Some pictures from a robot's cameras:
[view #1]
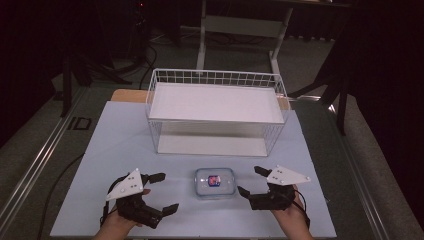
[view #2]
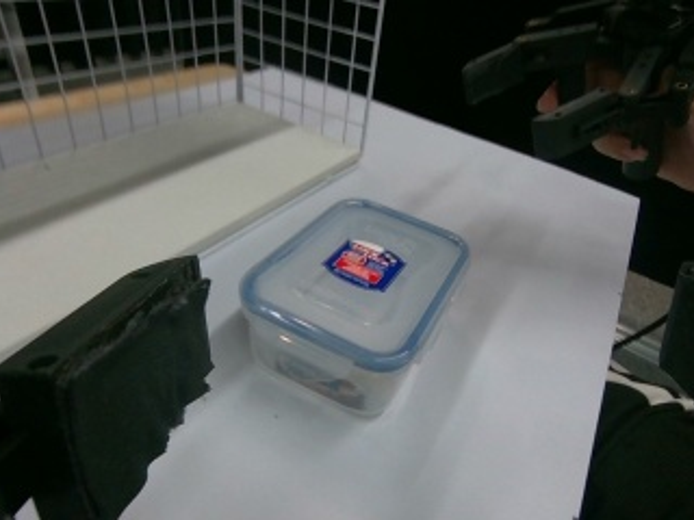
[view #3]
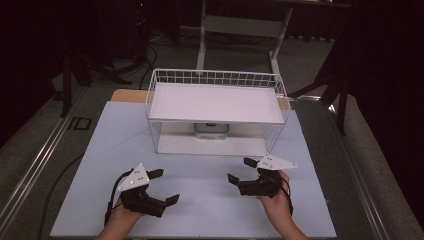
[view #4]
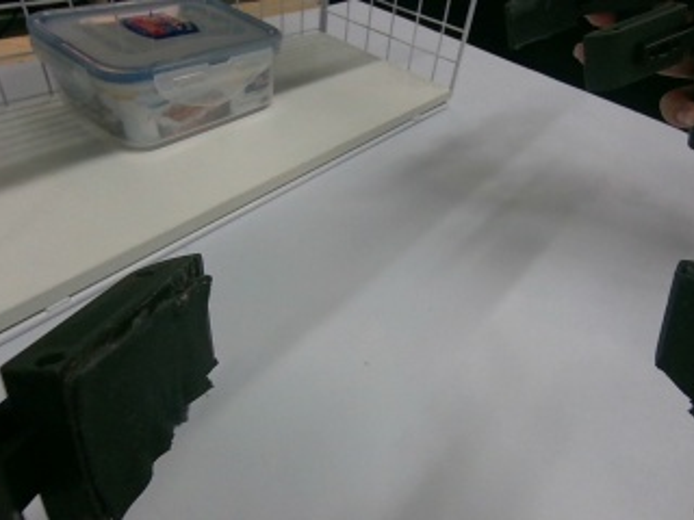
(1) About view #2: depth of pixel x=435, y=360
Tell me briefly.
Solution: About 10.7 inches.
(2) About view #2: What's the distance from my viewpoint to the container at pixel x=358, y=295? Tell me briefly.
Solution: Around 9.1 inches.
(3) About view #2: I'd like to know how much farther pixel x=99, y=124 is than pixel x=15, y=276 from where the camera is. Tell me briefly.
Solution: Looks like 6.2 inches.
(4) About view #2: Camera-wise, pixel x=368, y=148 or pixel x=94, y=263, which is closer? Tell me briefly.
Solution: Pixel x=94, y=263 is nearer.
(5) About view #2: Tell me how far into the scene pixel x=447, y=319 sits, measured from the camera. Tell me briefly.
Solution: Estimated at 11.9 inches.
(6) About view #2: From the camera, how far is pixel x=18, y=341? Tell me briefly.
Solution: I'd estimate 9.3 inches.
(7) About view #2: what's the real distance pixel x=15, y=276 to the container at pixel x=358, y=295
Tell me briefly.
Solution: 7.4 inches
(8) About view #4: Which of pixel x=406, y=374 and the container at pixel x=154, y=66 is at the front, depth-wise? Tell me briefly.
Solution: Looks like pixel x=406, y=374.
